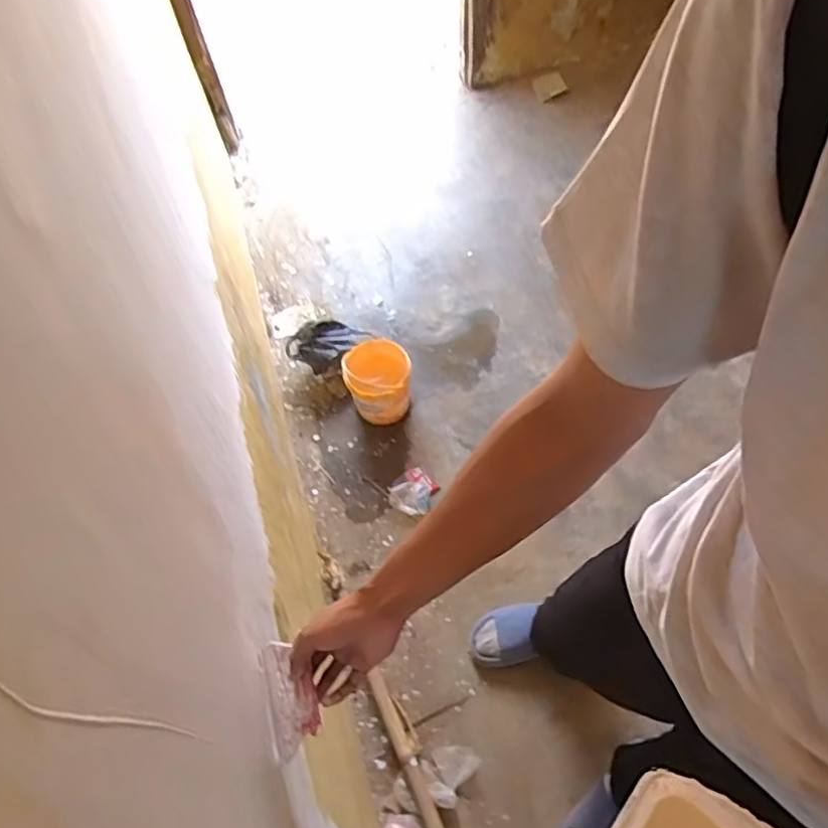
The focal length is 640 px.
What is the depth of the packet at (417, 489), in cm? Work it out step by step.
Edges: (395, 510), (429, 476)
Actual size ≈ 11.6 cm
Size in pixels = √((429 − 395)² + (510 − 476)²) = 48 px
Distance from the camera = focal length × actual size / size in pixels = 640 × 11.6 / 48 = 154.7 cm
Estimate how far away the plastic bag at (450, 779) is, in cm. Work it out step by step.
Edges: (450, 745), (450, 810)
Actual size ≈ 13.4 cm
Size in pixels = 810 − 745 = 65 px
Distance from the camera = focal length × actual size / size in pixels = 640 × 13.4 / 65 = 131.9 cm
